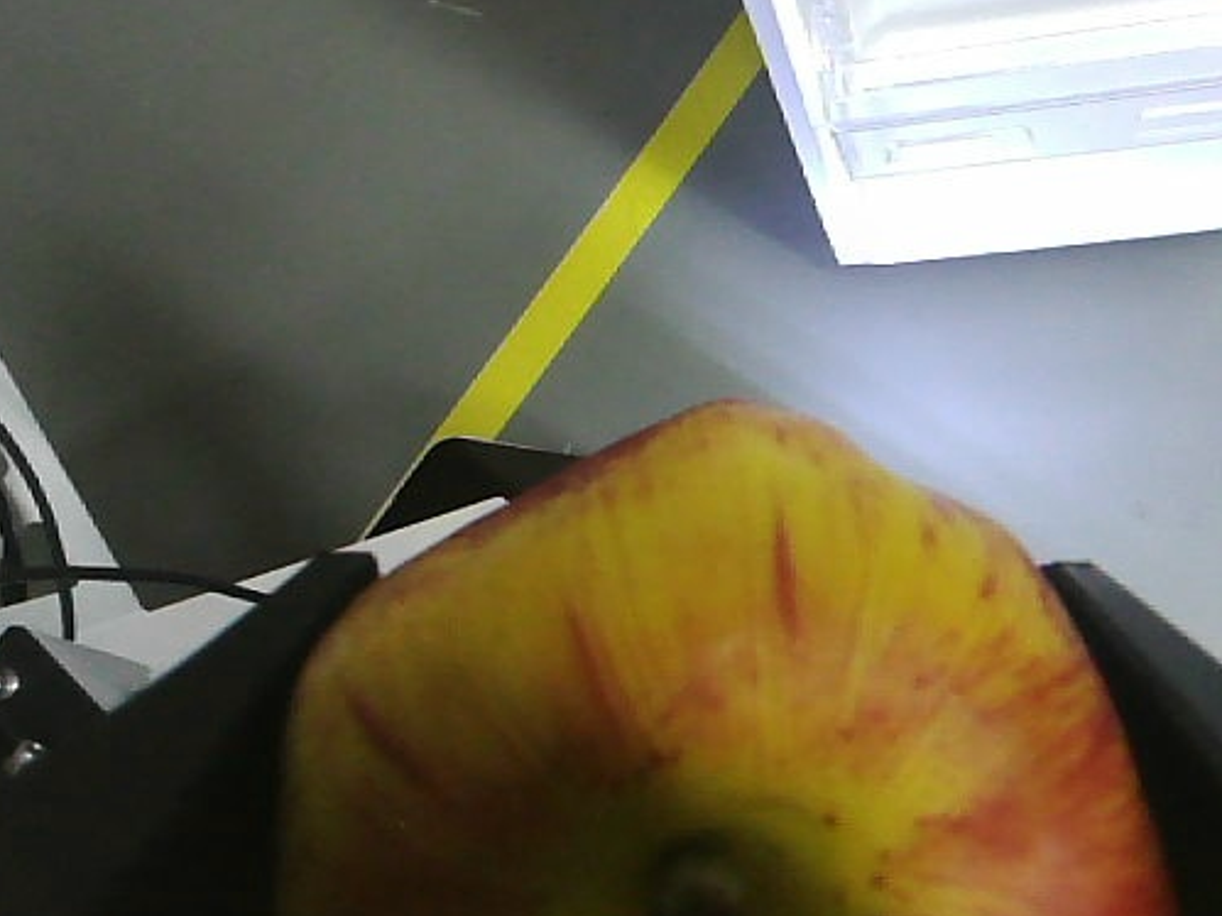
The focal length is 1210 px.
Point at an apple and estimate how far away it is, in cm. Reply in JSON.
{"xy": [735, 701], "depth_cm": 8.4}
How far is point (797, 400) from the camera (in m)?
1.090
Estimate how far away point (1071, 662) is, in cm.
9.5
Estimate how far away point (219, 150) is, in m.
1.307
